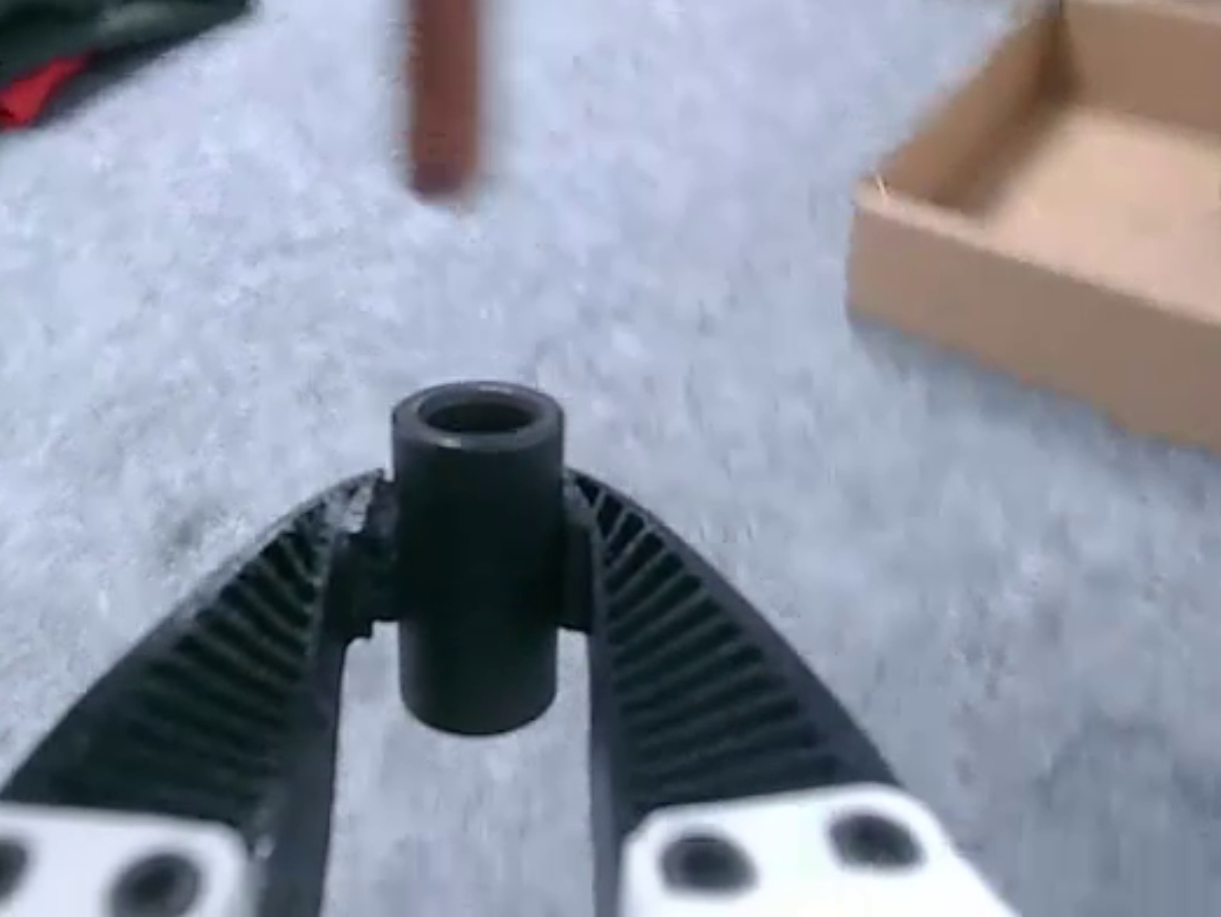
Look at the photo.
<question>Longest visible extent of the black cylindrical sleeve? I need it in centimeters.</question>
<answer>3.9 cm</answer>
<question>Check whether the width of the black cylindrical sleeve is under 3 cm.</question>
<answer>yes</answer>
